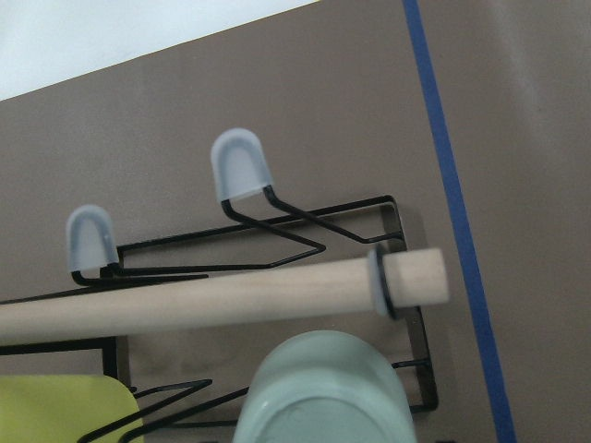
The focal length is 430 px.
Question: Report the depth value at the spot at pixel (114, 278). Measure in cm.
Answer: Its depth is about 32.7 cm.

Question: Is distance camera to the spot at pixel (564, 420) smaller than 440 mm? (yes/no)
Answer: yes

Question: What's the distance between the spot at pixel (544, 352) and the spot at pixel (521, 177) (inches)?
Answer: About 4.3 in, straight-line.

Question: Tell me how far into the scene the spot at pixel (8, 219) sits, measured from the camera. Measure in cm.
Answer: Looks like 39.4 cm.

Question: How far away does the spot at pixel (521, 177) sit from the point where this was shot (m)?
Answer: That's 0.275 m.

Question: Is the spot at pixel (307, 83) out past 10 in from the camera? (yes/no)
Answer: yes

